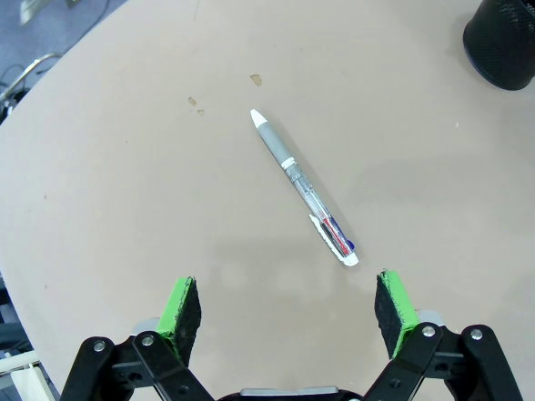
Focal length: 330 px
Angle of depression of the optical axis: 79 deg
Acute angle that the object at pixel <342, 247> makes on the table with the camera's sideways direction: 57 deg
